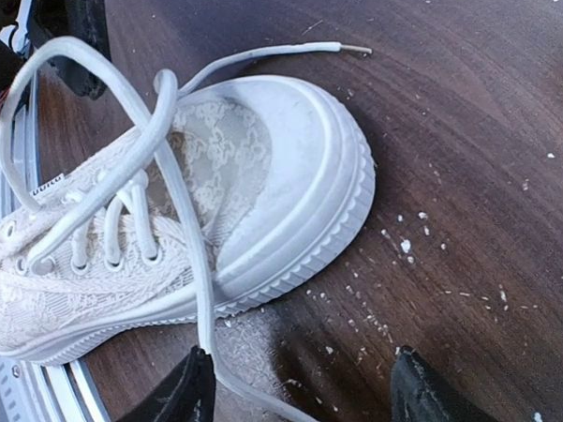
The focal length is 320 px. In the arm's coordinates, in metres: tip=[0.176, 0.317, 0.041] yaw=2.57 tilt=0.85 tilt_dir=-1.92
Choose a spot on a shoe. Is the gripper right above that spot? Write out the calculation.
Shoe: at (242, 183)
Spot straight below the gripper: (320, 356)
Error right in the image: about -0.016 m
Error up in the image: about 0.060 m
Image right, in the arm's axes = (cos(yaw), sin(yaw)) = (cos(2.57), sin(2.57)) = (-0.841, 0.541)
Image up, in the arm's axes = (-sin(yaw), cos(yaw)) = (-0.541, -0.841)
Move = error right * image right + error up * image up = -0.016 * (-0.841, 0.541) + 0.060 * (-0.541, -0.841) = (-0.019, -0.059) m
New position = tip + move = (0.176, 0.317) + (-0.019, -0.059) = (0.157, 0.258) m
Distance to move = sqrt((-0.019)^2 + (-0.059)^2) = 0.062 m
Lined up (within 0.02 m)? 0.062 >= 0.02, so no
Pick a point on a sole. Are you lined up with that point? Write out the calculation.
Sole: at (330, 239)
Spot straight below the gripper: (320, 356)
Error right in the image: about 0.010 m
Error up in the image: about 0.043 m
Image right, in the arm's axes = (cos(yaw), sin(yaw)) = (cos(2.57), sin(2.57)) = (-0.841, 0.541)
Image up, in the arm's axes = (-sin(yaw), cos(yaw)) = (-0.541, -0.841)
Move = error right * image right + error up * image up = 0.010 * (-0.841, 0.541) + 0.043 * (-0.541, -0.841) = (-0.032, -0.031) m
New position = tip + move = (0.176, 0.317) + (-0.032, -0.031) = (0.144, 0.286) m
Distance to move = sqrt((-0.032)^2 + (-0.031)^2) = 0.045 m
Lined up (within 0.02 m)? 0.045 >= 0.02, so no
